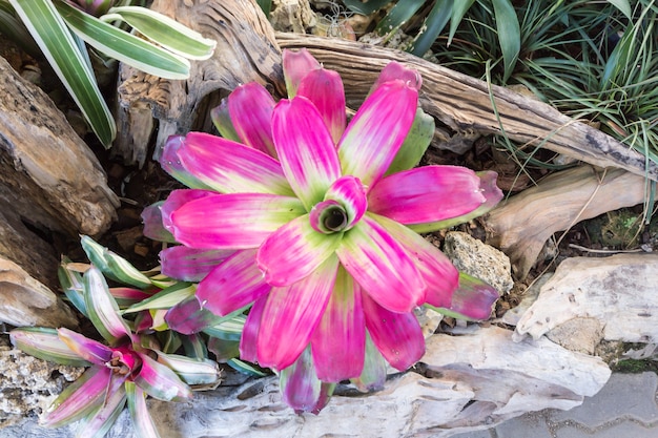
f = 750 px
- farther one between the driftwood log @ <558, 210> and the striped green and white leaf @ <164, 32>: The driftwood log
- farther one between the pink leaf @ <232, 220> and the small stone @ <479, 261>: The small stone
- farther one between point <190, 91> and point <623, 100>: Point <623, 100>
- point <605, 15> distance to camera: 97.7 centimetres
